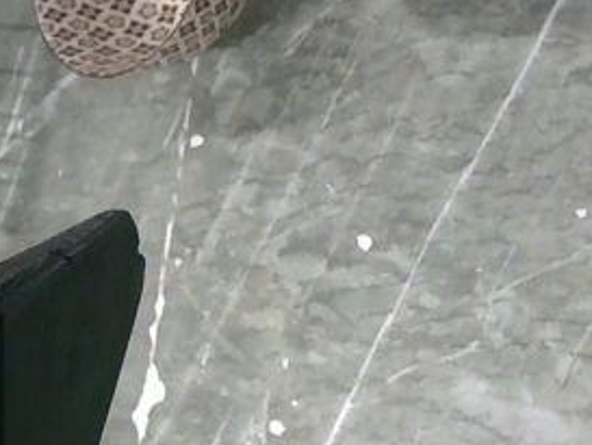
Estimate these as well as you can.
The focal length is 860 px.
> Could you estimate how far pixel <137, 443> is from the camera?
~45.2 centimetres.
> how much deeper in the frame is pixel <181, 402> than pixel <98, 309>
~29.8 centimetres.
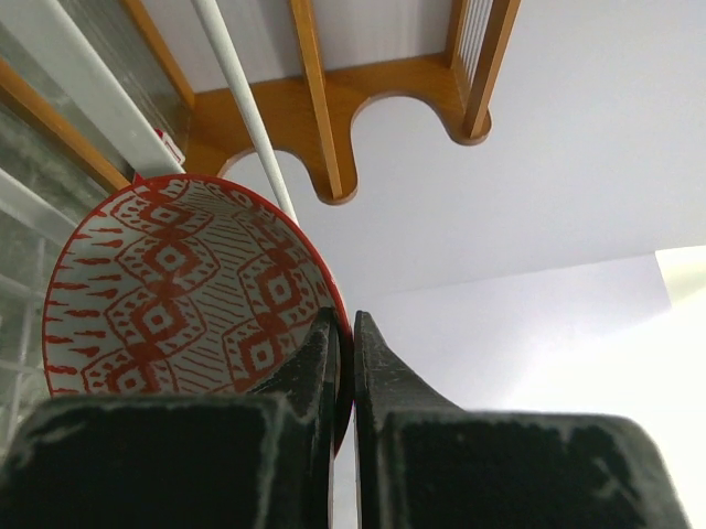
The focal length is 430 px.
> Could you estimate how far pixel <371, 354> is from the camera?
~10.5 centimetres.
